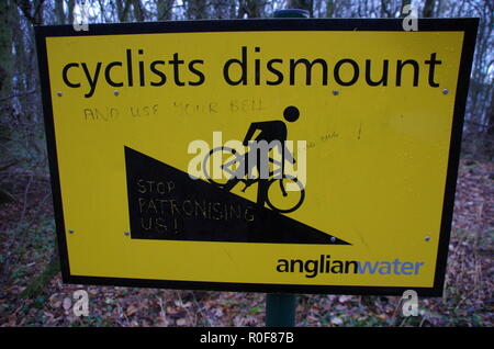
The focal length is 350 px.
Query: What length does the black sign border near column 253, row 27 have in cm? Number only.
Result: 57.0
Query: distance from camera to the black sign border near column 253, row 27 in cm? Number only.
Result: 48.3
